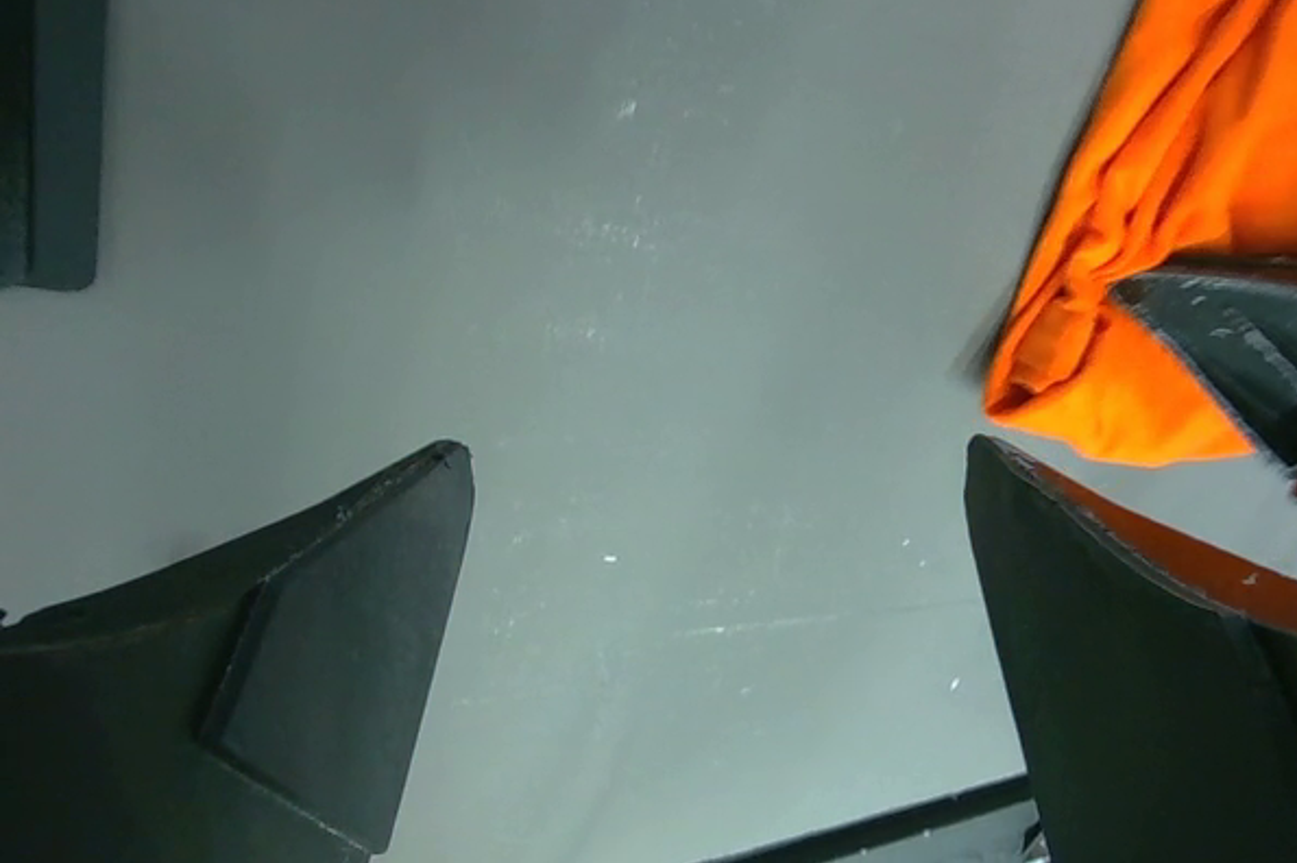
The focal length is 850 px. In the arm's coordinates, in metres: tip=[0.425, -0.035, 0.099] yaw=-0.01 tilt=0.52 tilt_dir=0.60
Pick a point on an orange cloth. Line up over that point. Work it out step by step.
Orange cloth: pixel (1243, 125)
Going straight down, the gripper lands at: (578, 266)
Error right in the picture ≈ 0.185 m
Error up in the picture ≈ 0.018 m
Picture right, in the arm's axes = (cos(yaw), sin(yaw)) = (cos(-0.01), sin(-0.01)) = (1.000, -0.010)
Picture up, in the arm's axes = (-sin(yaw), cos(yaw)) = (0.010, 1.000)
Move = error right · picture right + error up · picture up = 0.185 · (1.000, -0.010) + 0.018 · (0.010, 1.000) = (0.185, 0.016) m
Goal = tip + move = (0.425, -0.035) + (0.185, 0.016) = (0.610, -0.019) m
Length of the move = √(0.185² + 0.016²) = 0.186 m
Lined up before moving (within 0.02 m)? 0.186 ≥ 0.02, so no
